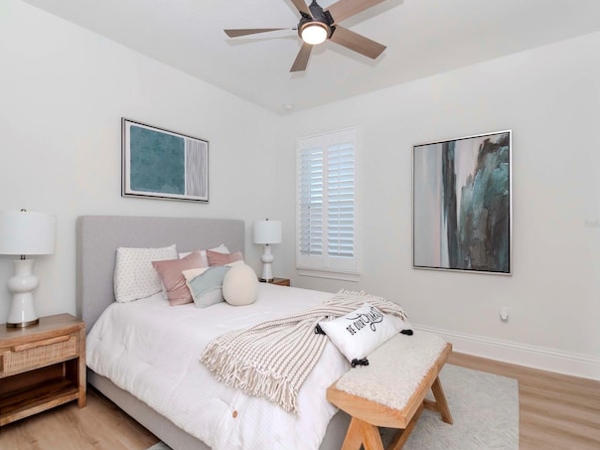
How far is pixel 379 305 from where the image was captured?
87.3 inches

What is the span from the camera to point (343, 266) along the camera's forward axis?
3842 millimetres

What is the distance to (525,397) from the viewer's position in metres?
2.29

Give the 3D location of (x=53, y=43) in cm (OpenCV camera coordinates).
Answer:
(-185, -137, 244)

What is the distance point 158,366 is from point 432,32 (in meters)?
3.03

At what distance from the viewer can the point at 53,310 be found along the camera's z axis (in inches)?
95.5

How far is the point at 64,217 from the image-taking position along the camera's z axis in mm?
2482

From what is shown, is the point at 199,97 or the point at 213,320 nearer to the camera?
the point at 213,320

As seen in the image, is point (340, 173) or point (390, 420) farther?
point (340, 173)

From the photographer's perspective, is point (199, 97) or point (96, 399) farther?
point (199, 97)

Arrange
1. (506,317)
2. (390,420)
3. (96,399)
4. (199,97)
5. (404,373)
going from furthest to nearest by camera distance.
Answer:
1. (199,97)
2. (506,317)
3. (96,399)
4. (404,373)
5. (390,420)

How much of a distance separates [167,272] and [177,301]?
257 millimetres

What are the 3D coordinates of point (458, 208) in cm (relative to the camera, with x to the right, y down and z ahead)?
(153, -16, 310)

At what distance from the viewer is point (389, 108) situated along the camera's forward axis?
356cm

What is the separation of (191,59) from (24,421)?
3040 millimetres

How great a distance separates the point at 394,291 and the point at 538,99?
2221 mm

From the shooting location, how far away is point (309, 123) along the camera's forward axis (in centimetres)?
420

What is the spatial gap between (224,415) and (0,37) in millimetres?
2827

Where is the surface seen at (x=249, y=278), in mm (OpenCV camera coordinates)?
(-371, 397, 2395)

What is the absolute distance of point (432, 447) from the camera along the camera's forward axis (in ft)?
5.85

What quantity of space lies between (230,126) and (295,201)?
1.23m

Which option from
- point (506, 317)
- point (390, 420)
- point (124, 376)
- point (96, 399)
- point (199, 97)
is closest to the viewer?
point (390, 420)

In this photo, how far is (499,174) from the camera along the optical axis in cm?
289
